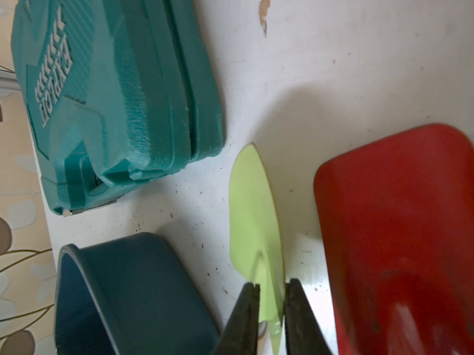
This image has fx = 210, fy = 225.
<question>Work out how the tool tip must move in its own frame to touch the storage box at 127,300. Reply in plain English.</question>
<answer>In the end effector's own frame, reaching the storage box at 127,300 takes a move of 95 millimeters left, 44 millimeters down and 26 millimeters forward.</answer>
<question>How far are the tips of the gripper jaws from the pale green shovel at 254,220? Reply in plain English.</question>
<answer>Right now, the pale green shovel at 254,220 is 34 millimeters from the gripper tips.</answer>
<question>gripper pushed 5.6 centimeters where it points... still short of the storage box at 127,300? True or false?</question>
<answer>false</answer>
